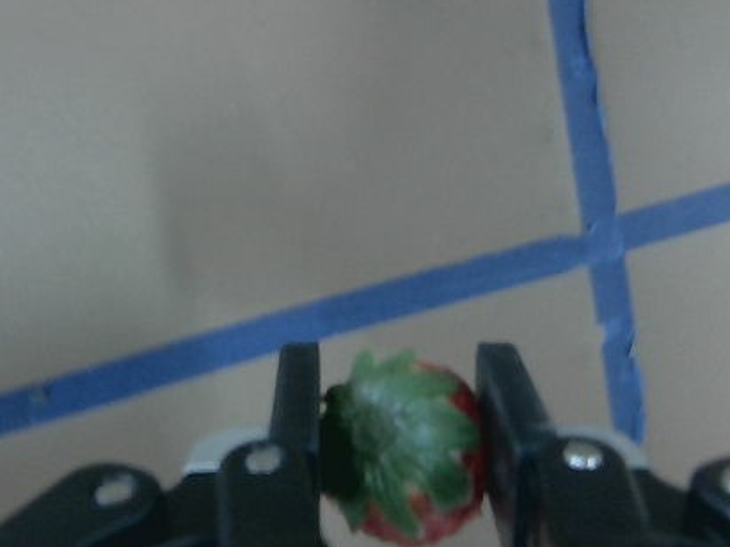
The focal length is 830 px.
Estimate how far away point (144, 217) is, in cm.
18.3
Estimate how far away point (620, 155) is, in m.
0.201
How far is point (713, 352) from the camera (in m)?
0.217
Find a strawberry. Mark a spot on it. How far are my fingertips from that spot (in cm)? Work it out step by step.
Where the fingertips would meet: at (400, 401), depth ≈ 15.9 cm
Strawberry: at (400, 425), depth ≈ 13.6 cm
Ahead = object depth − fingertip depth = 13.6 − 15.9 = -2.3 cm
Right of the fingertips ≈ -0.2 cm
Down from the fingertips ≈ -0.2 cm
Distance = √(ahead² + right² + down²) = √((-2.3)² + (-0.2)² + (-0.2)²) = 2.3 cm
